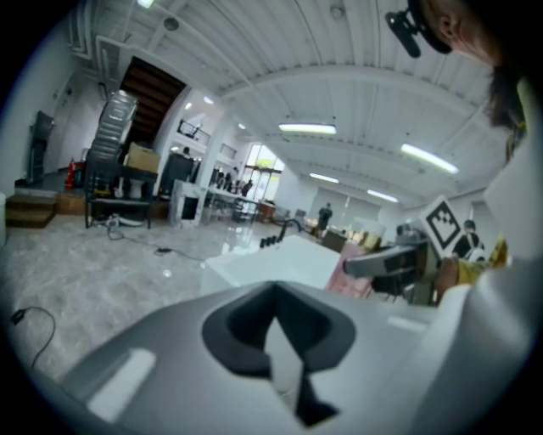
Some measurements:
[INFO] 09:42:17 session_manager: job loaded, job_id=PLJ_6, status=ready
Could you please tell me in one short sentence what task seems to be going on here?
Someone wearing a head-mounted device seems to be operating or holding a gripper in a large indoor workspace.
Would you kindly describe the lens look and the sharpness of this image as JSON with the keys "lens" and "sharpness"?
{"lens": "fisheye", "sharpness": "slightly blurry"}
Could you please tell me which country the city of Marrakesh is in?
Morocco
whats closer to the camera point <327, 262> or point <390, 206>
point <327, 262>
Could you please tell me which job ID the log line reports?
The log line reports the job ID PLJ_6.
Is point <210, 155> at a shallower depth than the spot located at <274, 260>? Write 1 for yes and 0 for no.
0
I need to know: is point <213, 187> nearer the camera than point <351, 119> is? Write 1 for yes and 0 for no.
0
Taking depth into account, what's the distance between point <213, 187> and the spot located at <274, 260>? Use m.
2.47
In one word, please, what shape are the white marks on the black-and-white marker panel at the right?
Squares
